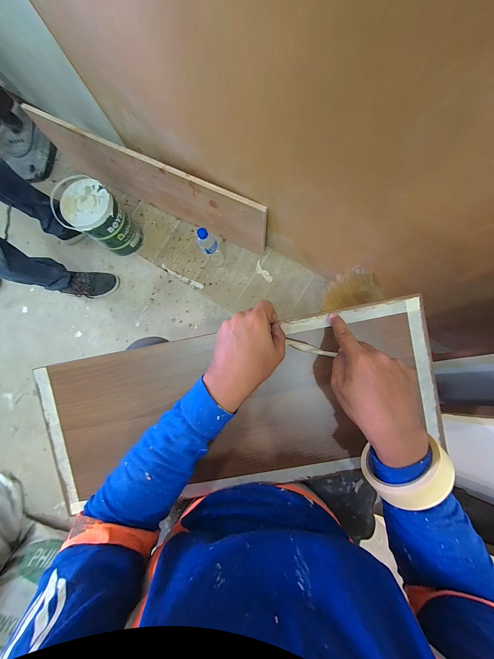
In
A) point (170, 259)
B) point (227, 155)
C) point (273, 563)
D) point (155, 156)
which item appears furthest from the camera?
point (170, 259)

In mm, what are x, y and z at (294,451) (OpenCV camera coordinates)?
(77, 198, 352)

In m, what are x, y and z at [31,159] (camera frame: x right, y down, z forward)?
(-0.944, -0.745, 0.949)

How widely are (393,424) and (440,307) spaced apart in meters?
0.52

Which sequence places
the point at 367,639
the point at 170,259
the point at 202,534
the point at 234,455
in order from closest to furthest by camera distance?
the point at 367,639
the point at 202,534
the point at 234,455
the point at 170,259

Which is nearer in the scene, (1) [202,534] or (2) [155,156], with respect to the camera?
(1) [202,534]

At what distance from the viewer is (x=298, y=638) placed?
0.17m

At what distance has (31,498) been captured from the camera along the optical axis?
0.85 meters

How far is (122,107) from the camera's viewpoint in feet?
2.02

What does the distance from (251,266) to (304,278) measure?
21.2 cm

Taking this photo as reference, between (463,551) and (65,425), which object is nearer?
(463,551)

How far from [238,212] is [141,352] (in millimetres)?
562

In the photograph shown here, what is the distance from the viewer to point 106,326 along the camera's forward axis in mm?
906

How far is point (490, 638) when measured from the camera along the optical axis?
20.1 cm

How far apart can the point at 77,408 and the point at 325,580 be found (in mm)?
418

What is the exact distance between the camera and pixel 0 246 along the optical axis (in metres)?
0.56

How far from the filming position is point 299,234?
661 millimetres

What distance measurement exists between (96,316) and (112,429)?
716 millimetres

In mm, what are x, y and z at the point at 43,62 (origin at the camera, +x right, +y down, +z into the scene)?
(-632, -830, 674)

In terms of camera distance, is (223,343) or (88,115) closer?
(223,343)

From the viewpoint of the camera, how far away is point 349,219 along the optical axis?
1.657 ft

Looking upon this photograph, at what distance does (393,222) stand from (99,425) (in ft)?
2.24

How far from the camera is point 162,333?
2.803 ft
